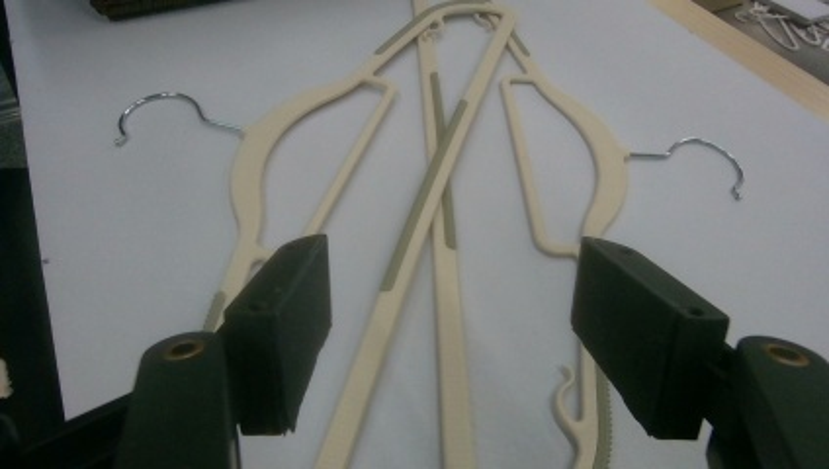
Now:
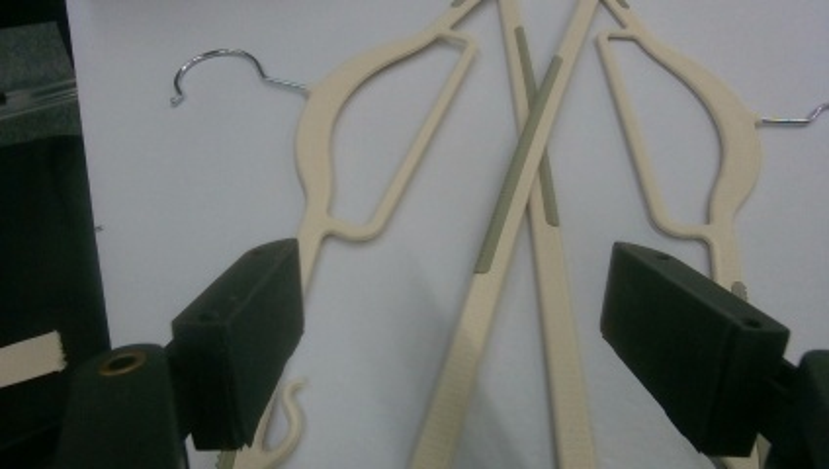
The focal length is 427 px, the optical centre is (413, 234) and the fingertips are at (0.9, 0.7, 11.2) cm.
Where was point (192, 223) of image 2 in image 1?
[134, 255]
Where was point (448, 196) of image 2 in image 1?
[363, 224]
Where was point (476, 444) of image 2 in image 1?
[375, 433]
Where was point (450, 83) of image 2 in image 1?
[371, 123]
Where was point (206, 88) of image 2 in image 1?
[148, 130]
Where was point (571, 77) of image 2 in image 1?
[476, 117]
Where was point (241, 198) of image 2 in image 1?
[179, 231]
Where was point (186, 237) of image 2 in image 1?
[129, 268]
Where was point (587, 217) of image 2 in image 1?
[480, 241]
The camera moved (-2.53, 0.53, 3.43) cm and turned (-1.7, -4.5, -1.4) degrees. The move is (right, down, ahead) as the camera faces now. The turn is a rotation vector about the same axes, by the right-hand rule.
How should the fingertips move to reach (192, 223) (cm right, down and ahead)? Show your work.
Same point in image 1: (134, 255)
Lens distortion: small, but the parallax is too slight for a reliable depth
Depth by eye ≈ 19.0 cm
Right of the camera = (x − centre x) × depth / focal length = (192 − 413) × 19.0 / 427 = -9.8 cm
Down from the camera = (y − centre y) × depth / focal length = (223 − 234) × 19.0 / 427 = -0.5 cm
From the fingertips = (right, down, depth) − fingertips = (-9.8, -0.5, 19.0) − (0.9, 0.7, 11.2) = (-10.7, -1.2, 7.8) cm
Between the fingers? no
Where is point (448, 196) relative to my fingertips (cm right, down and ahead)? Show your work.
Same point in image 1: (363, 224)
Lens distortion: small
With the camera's turn undone = (363, 224) rotated by (1.7, 4.5, 1.4) degrees = (397, 211)
Shift in x = 397 − 448 = -51 px
Pixels from centre = 397 − 413 = -16 px
Depth = (focal length × move right − pixels from centre × move ahead) / shift = (427 × (-2.53) − (-16) × 3.43) / (-51) = (-1080.31 − (-54.88)) / (-51) = -1025.43 / (-51) = 20.1 cm
Right of the camera = (x − centre x) × depth / focal length = (448 − 413) × 20.1 / 427 = 1.6 cm
Down from the camera = (y − centre y) × depth / focal length = (196 − 234) × 20.1 / 427 = -1.8 cm
From the fingertips = (right, down, depth) − fingertips = (1.6, -1.8, 20.1) − (0.9, 0.7, 11.2) = (0.7, -2.5, 8.9) cm
Between the fingers? no
